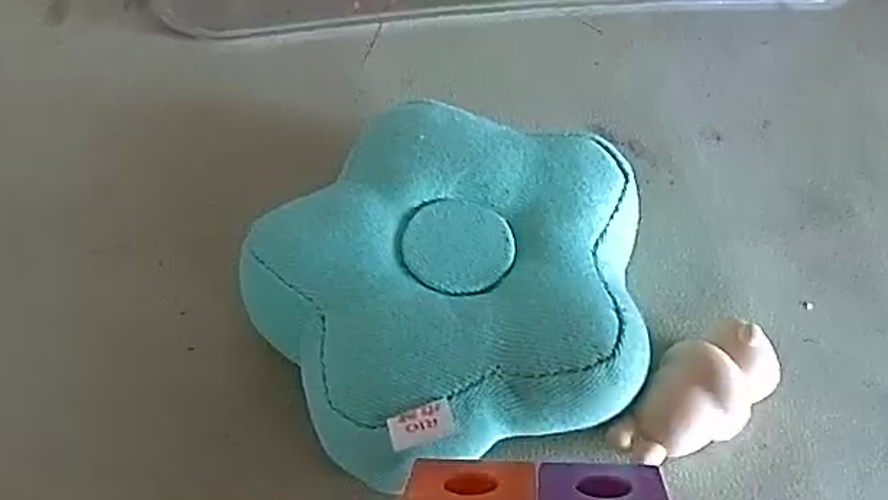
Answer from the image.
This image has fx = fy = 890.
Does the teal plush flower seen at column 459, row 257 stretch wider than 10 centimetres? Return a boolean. False
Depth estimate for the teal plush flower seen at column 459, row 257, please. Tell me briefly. Around 15.9 centimetres.
